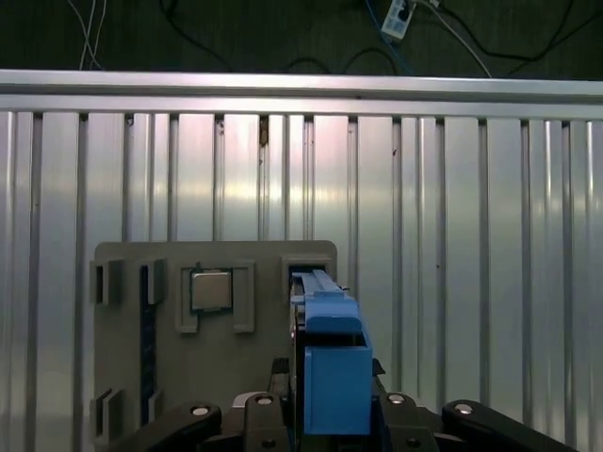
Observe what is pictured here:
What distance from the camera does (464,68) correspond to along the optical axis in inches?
47.53

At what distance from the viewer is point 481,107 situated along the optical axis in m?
0.340

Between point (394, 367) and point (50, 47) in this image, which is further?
point (50, 47)

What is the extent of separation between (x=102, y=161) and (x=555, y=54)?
1458 mm

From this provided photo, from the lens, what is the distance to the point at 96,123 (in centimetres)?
32.9

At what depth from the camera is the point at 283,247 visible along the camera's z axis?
322mm

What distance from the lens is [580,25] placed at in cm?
123.2

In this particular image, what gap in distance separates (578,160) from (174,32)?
3.923ft

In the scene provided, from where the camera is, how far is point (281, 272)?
1.051ft

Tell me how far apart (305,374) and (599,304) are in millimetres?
356

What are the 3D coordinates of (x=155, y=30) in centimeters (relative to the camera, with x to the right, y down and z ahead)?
(-45.4, -63.3, 117.2)

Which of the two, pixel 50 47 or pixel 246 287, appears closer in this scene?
pixel 246 287

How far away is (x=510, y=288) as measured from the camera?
336mm

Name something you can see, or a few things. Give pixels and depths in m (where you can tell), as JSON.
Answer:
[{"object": "processor chip", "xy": [211, 290], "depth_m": 0.310}, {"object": "disk", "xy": [331, 358], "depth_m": 0.113}, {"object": "fixture", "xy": [236, 395]}]

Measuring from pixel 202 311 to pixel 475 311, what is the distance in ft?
0.790

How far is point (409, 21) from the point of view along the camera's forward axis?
3.925ft

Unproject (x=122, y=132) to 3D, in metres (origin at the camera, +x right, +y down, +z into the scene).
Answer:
(-0.157, -0.087, 0.330)

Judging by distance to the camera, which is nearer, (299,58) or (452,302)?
(452,302)
